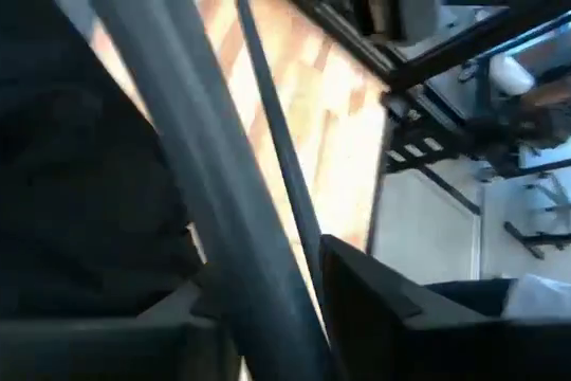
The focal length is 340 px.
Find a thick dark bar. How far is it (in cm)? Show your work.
Pixel: (519, 19)
Endpoints: (478, 23), (490, 48)
Size in the image = sqrt((490 - 478)**2 + (48 - 23)**2) = 28 px
Actual size ~ 3.9 cm
Depth = focal length * actual size / size in the image = 340 * 3.9 / 28 = 47.4 cm
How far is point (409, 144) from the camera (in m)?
0.711
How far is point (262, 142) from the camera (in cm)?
41.7
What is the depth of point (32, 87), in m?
0.262
